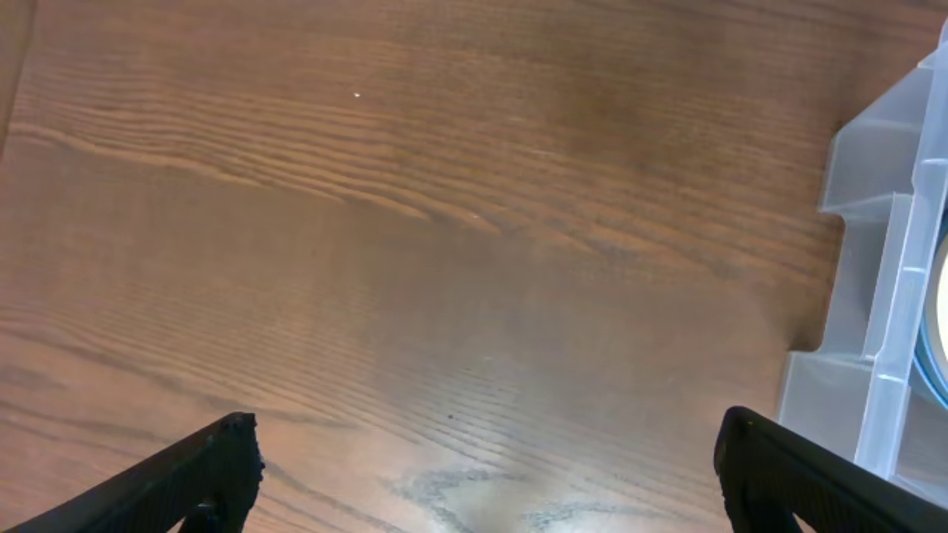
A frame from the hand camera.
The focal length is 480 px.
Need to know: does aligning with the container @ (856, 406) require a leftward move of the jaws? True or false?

False

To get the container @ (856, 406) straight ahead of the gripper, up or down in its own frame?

Down.

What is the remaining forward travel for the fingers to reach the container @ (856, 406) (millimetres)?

112 mm forward.

